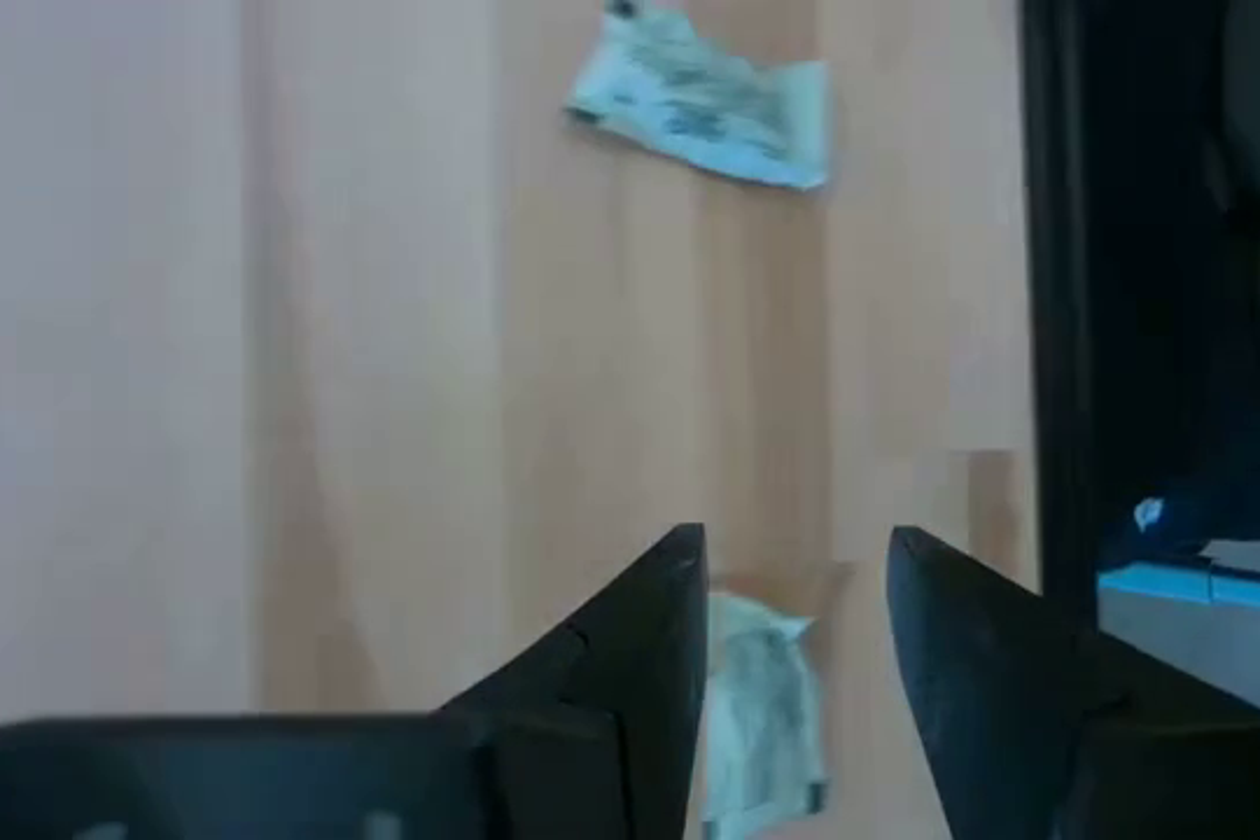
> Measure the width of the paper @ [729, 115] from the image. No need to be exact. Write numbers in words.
three centimetres
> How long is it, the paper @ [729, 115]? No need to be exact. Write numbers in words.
six centimetres
